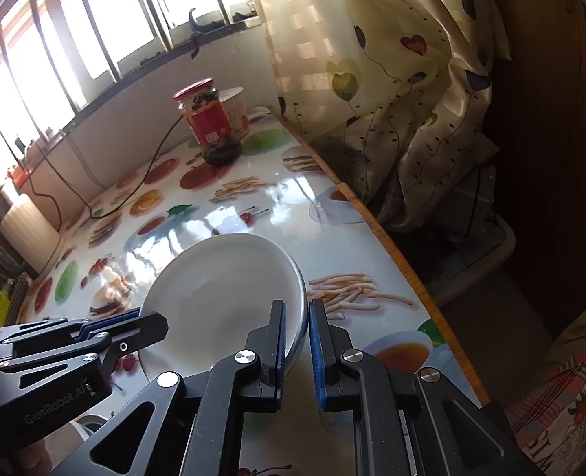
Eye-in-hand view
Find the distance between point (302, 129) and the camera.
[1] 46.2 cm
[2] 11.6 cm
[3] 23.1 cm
1
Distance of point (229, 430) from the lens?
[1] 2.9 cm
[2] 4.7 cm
2
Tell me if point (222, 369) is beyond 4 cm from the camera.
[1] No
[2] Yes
2
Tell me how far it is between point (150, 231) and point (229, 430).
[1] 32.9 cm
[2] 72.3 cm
1
